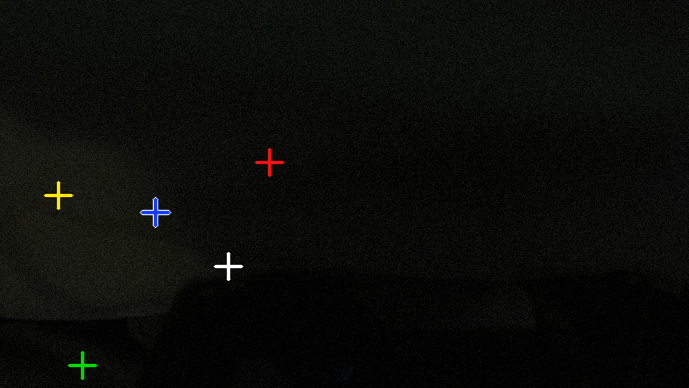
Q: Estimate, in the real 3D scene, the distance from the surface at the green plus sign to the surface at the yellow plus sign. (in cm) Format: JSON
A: {"result_cm": 11.2}
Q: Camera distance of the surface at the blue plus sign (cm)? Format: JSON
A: {"result_cm": 10.7}
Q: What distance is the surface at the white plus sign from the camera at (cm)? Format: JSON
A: {"result_cm": 12.0}
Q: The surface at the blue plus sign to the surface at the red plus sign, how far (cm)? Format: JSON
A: {"result_cm": 3.6}
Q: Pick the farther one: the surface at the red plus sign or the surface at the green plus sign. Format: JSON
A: {"result": "surface at the green plus sign"}
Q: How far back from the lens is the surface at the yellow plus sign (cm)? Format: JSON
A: {"result_cm": 10.4}
